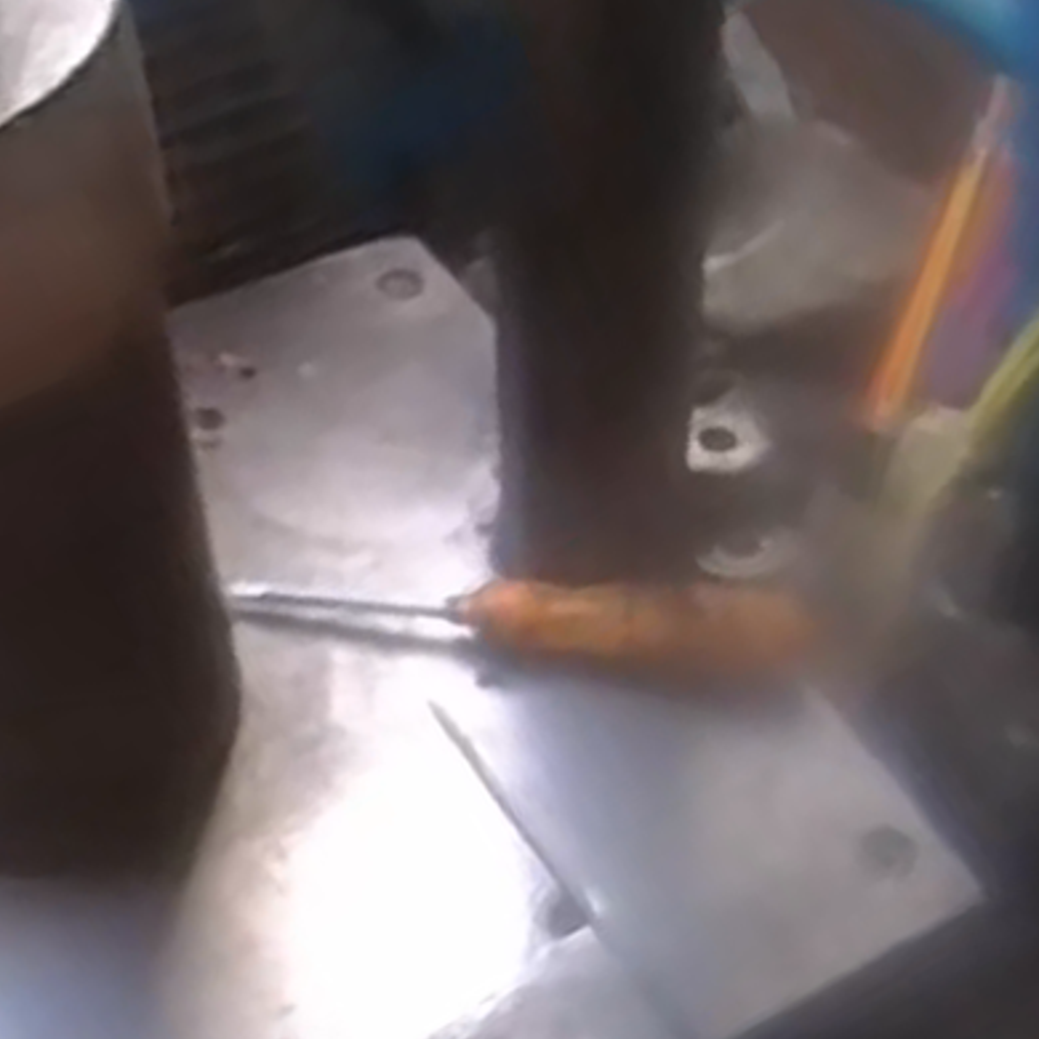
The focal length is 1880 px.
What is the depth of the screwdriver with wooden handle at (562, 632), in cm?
63.0
